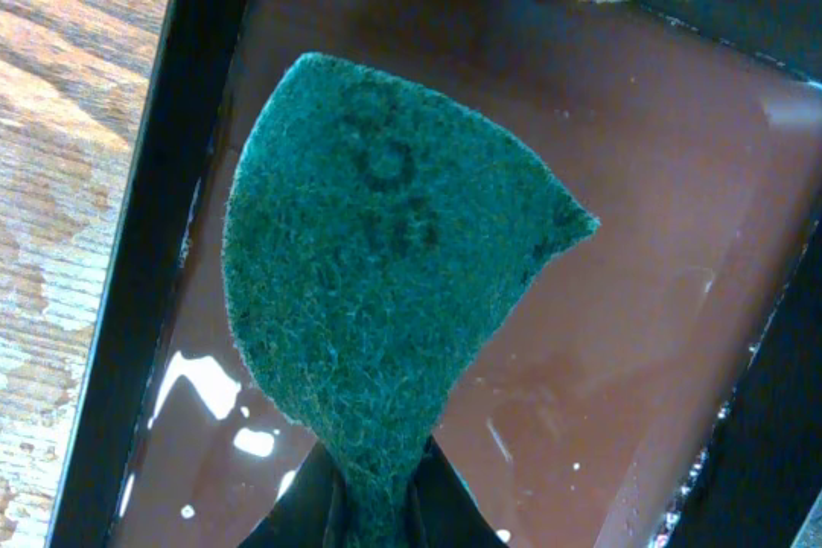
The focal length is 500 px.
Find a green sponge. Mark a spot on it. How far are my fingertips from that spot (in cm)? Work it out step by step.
Where the fingertips would meet: at (370, 449), depth ≈ 9.5 cm
Green sponge: at (404, 215), depth ≈ 7.4 cm
Forward = object depth - fingertip depth = 7.4 - 9.5 = -2.1 cm
Right of the fingertips ≈ 0.5 cm
Down from the fingertips ≈ -4.3 cm
Straight-line distance = √(forward² + right² + down²) = √((-2.1)² + 0.5² + (-4.3)²) = 4.8 cm
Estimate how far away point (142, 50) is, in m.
0.131
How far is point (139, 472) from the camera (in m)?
0.146
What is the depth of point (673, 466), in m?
0.161
